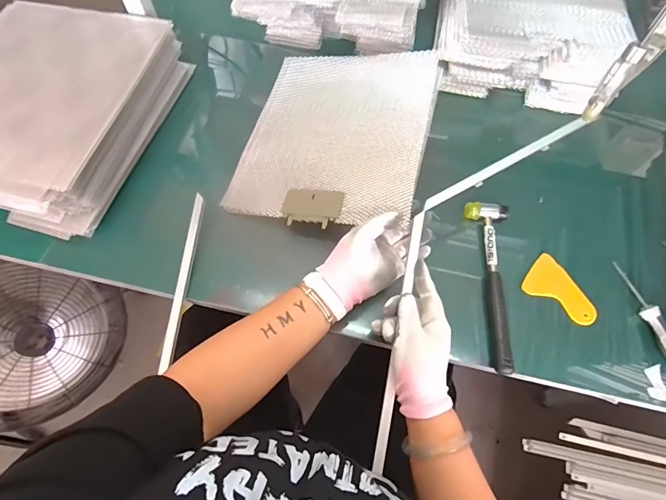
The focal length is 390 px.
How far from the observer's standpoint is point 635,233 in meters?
0.669

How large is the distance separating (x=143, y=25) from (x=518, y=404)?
1.266 m

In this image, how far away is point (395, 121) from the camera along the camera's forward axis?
57.8 cm

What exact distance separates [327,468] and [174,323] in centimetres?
27.8

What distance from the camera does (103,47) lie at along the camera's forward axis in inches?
22.60

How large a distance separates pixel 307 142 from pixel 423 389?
0.391m

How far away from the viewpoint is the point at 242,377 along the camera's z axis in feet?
1.357

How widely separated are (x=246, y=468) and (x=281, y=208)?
0.342m

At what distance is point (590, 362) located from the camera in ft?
2.209

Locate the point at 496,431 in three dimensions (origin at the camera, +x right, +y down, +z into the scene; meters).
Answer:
(0.475, 0.527, 1.126)

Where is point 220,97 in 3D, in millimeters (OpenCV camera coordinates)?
(-355, -481, 1227)

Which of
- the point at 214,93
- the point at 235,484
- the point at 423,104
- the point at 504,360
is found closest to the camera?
the point at 235,484

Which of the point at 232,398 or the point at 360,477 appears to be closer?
the point at 360,477

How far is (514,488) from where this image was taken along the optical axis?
1.033 m

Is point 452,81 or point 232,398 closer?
point 232,398

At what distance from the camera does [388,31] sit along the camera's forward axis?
0.586 m

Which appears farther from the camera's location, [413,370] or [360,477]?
[413,370]

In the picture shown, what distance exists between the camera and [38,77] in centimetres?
56.4

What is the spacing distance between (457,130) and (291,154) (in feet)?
1.215

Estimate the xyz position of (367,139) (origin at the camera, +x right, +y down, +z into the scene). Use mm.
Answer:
(52, -164, 578)

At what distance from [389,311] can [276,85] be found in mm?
447

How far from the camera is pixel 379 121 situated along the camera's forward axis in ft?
1.927

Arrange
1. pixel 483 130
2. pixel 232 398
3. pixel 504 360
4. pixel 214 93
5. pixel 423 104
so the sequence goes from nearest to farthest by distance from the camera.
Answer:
pixel 232 398
pixel 504 360
pixel 423 104
pixel 483 130
pixel 214 93
